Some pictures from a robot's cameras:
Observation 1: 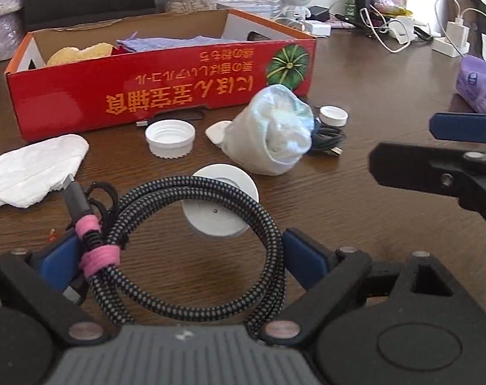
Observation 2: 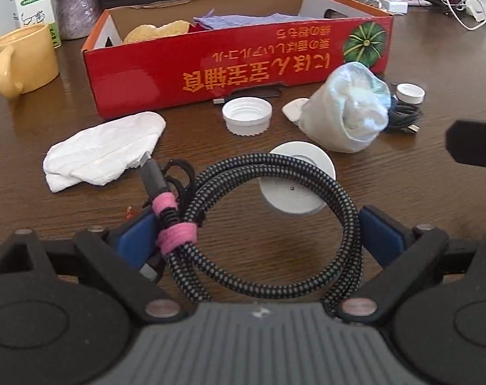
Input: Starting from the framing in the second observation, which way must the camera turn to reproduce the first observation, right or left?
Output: right
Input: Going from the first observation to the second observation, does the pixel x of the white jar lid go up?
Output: yes
